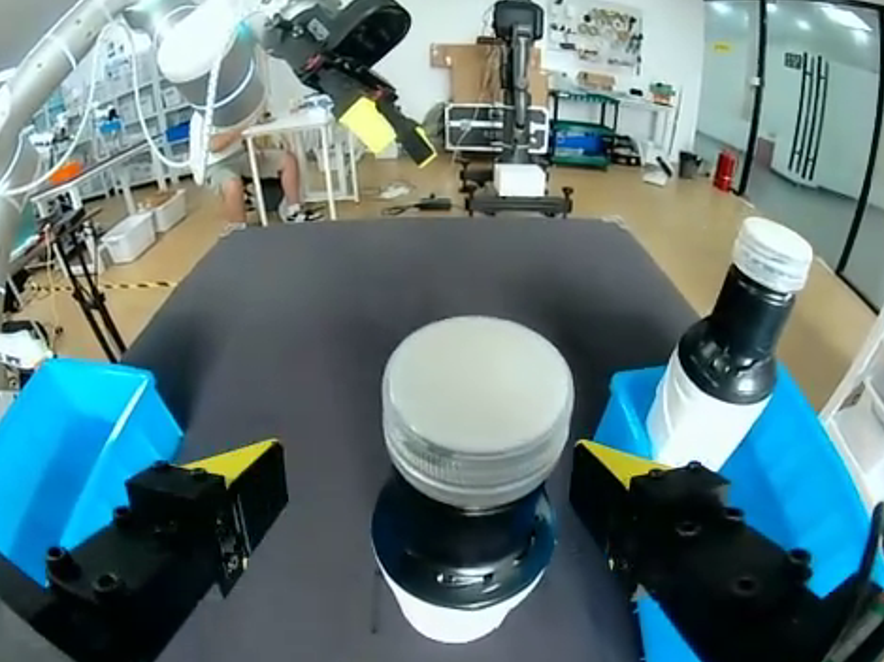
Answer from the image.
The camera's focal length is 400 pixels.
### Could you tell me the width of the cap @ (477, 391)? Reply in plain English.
Maybe 4 cm.

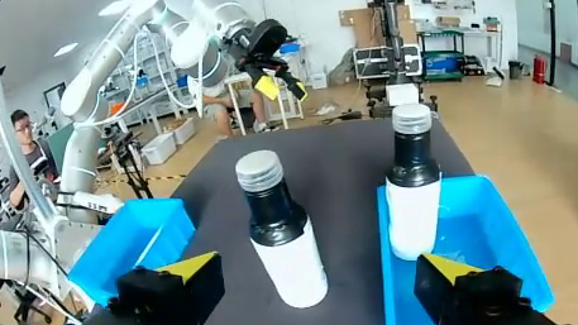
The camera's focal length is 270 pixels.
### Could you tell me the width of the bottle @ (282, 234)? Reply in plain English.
Maybe 6 cm.

